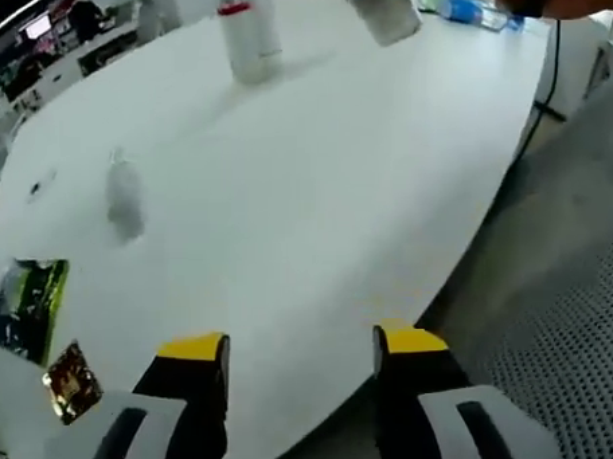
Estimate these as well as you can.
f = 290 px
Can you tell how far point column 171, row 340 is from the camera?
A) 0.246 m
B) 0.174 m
B
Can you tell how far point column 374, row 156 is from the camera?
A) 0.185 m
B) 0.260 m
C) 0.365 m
B
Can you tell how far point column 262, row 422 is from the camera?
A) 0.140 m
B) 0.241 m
A
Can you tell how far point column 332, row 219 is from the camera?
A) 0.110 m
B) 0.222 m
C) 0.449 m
B
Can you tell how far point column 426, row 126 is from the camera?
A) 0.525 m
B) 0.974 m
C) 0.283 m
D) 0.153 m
C
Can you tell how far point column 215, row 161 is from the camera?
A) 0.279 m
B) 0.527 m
A
